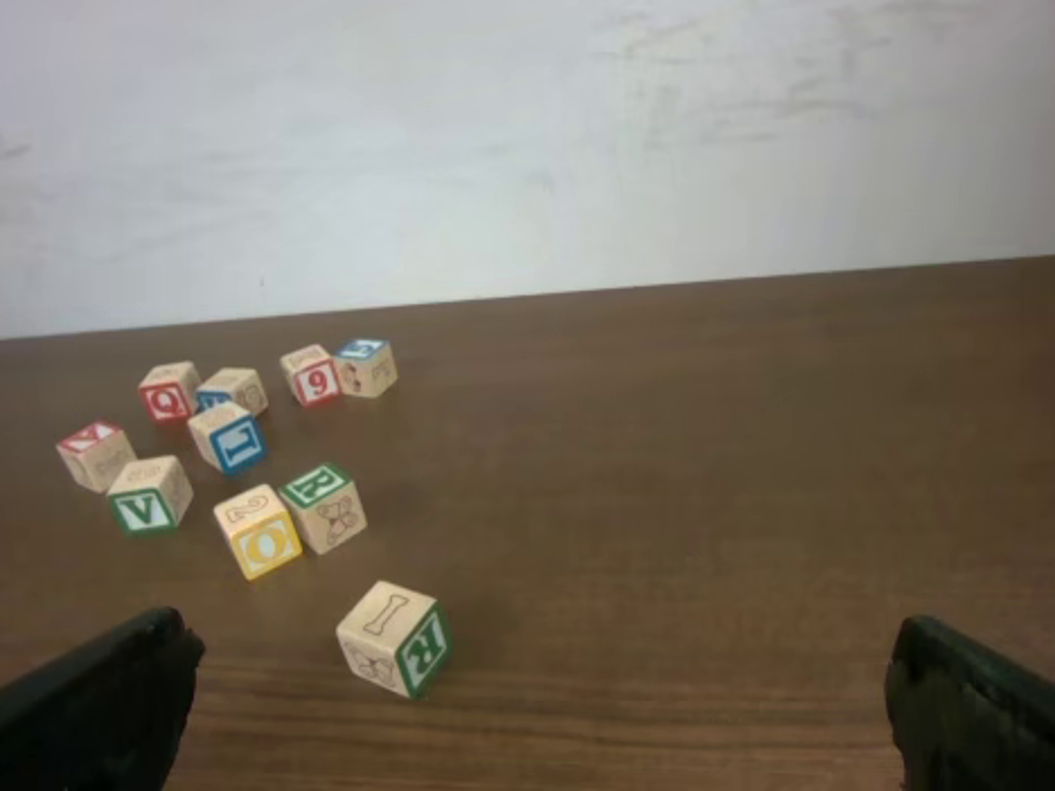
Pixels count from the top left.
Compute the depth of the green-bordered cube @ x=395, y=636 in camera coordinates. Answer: About 28.2 centimetres
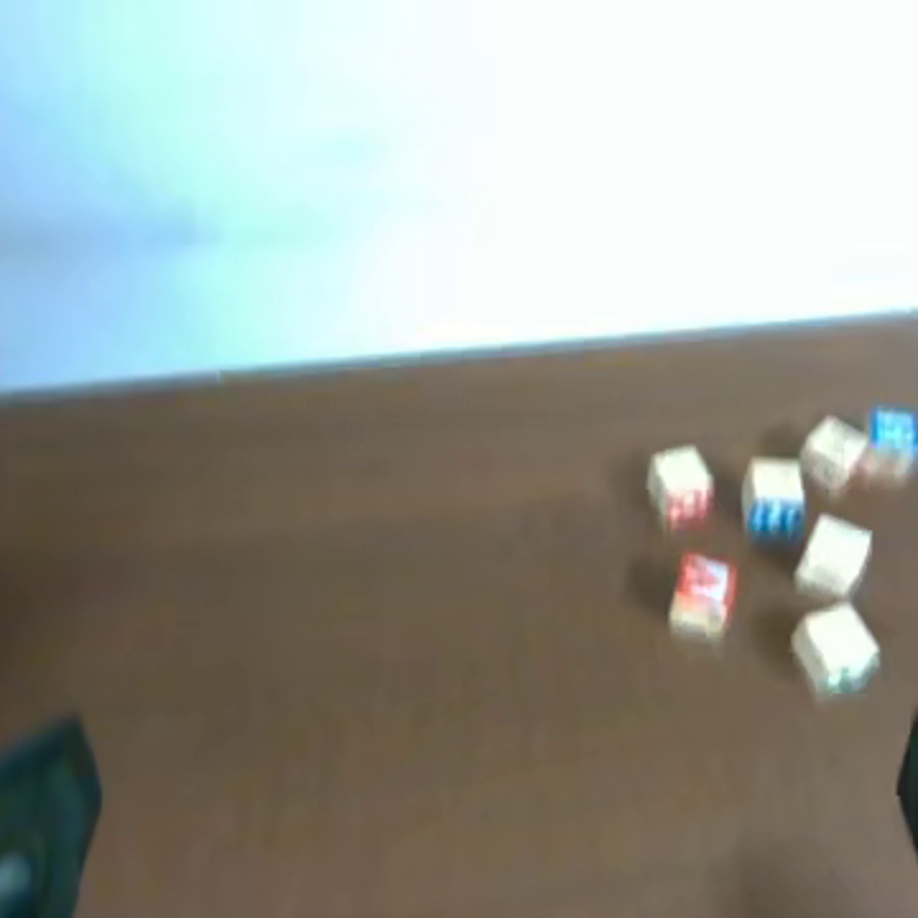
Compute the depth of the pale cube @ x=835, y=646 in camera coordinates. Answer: About 43.8 centimetres
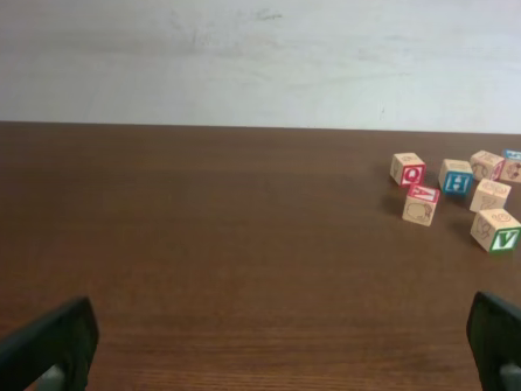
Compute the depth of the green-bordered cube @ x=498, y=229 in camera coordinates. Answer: About 35.4 centimetres
